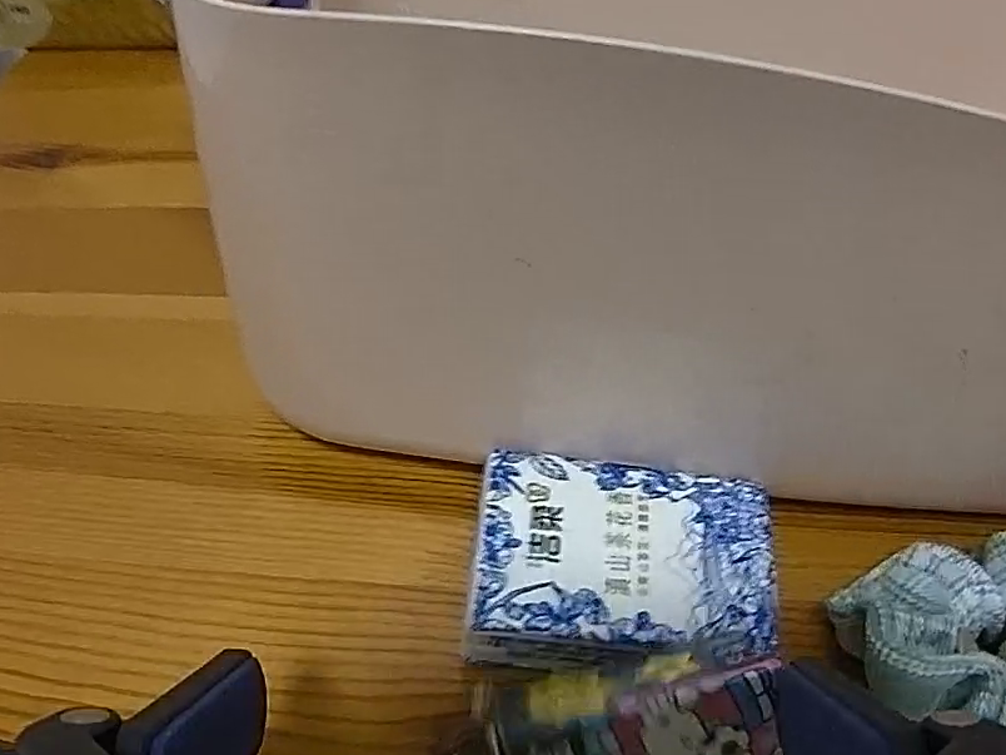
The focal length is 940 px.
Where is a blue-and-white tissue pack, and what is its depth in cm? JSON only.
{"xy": [596, 561], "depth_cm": 18.7}
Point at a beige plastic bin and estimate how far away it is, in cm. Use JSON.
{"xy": [665, 154], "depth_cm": 14.8}
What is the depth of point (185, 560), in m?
0.205
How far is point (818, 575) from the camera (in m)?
0.218
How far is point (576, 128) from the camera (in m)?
0.146
